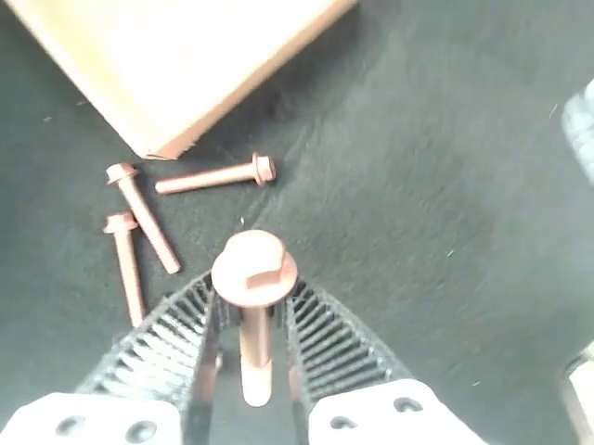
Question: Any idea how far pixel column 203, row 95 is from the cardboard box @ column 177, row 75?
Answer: 2.0 cm

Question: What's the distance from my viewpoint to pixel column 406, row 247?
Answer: 25.6 cm

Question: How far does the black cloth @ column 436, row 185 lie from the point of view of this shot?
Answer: 25.1 cm

